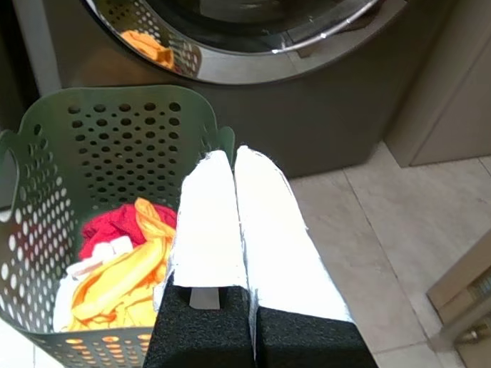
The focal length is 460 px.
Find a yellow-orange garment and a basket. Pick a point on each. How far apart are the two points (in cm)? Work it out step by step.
Yellow-orange garment: pixel (159, 53), depth: about 67.5 cm
Basket: pixel (127, 16), depth: about 62.0 cm
Difference across the image: about 5.3 cm
Depth difference = 67.5 - 62.0 = 5.5 cm
Distance = sqrt(difference across the image^2 + depth difference^2) = sqrt(5.3^2 + 5.5^2) = 7.6 cm
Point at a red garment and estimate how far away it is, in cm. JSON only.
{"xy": [115, 225], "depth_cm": 79.9}
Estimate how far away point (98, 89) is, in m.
0.70
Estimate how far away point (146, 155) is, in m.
0.82
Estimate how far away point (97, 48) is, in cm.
66.2
